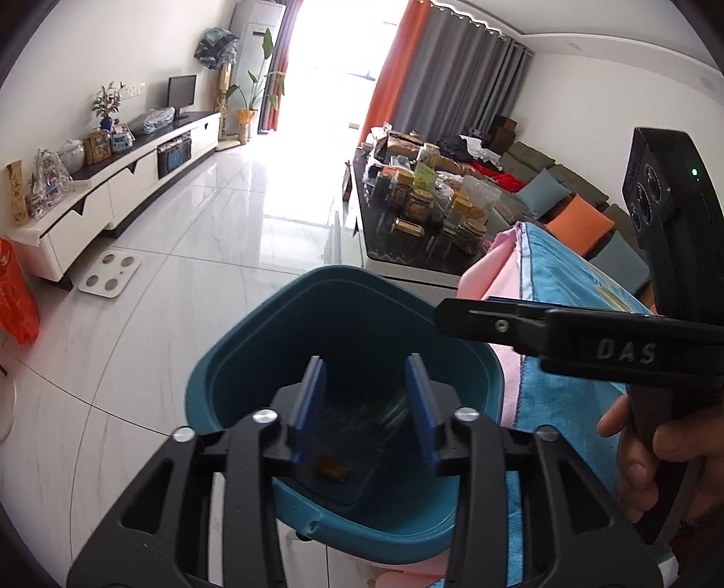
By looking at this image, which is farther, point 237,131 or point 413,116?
point 413,116

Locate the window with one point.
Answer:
[335,49]

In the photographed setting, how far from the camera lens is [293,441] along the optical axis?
68 millimetres

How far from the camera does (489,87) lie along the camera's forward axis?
2.83 metres

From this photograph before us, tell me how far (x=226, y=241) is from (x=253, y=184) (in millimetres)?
819

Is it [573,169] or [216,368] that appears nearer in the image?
[216,368]

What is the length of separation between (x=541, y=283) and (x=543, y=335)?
20.2cm

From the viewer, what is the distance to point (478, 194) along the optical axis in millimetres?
1004

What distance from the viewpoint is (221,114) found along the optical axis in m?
2.28

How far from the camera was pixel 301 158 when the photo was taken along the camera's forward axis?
2593 millimetres

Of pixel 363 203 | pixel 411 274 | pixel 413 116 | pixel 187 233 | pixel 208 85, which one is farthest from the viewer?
pixel 413 116

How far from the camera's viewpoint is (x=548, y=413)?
5.32 inches

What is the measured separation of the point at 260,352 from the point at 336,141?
391.8 cm

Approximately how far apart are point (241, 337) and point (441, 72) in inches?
160.80

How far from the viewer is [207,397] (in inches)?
4.79

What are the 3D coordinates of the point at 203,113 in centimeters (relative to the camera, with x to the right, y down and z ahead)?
(-150.7, -168.4, 188.7)

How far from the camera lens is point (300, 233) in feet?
5.08

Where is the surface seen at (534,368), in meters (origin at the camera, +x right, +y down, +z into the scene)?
(0.119, 0.053, 0.162)
